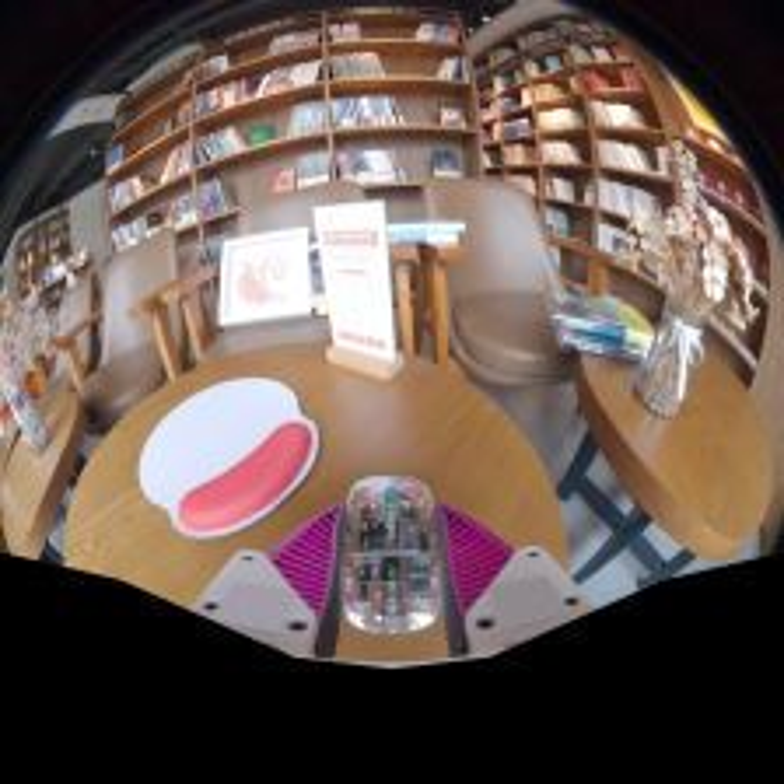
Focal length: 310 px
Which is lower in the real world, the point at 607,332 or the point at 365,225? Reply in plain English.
It's the point at 607,332.
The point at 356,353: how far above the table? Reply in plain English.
It's 0.019 meters up.
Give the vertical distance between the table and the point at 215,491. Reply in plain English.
It's 0.021 meters up.
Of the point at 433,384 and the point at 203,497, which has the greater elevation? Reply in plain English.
It's the point at 203,497.
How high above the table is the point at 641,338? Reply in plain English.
It's 0.041 meters up.
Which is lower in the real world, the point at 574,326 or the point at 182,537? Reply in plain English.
The point at 182,537 is lower.
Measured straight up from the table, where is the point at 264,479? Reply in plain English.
It's 0.021 meters up.
